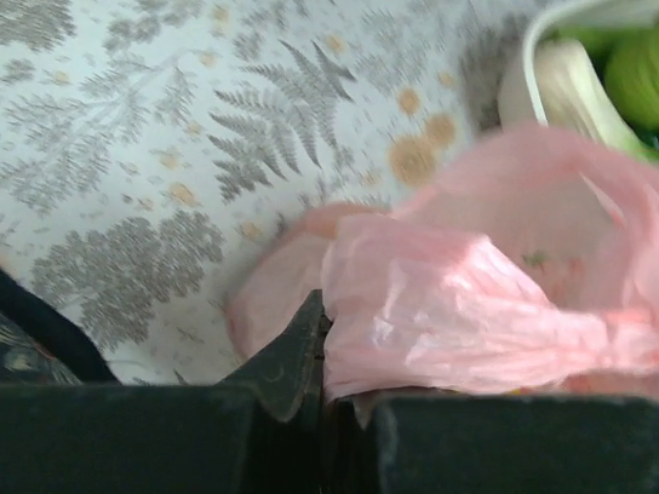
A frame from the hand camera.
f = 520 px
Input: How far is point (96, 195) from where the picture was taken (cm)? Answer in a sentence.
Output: I'd estimate 37.6 centimetres.
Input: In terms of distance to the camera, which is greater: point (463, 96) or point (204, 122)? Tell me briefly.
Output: Probably point (463, 96).
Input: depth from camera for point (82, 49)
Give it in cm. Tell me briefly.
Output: Maybe 38.5 centimetres.
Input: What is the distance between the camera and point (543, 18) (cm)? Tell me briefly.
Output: Looks like 40.7 centimetres.
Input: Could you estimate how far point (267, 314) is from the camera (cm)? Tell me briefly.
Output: 36.5 centimetres or so.
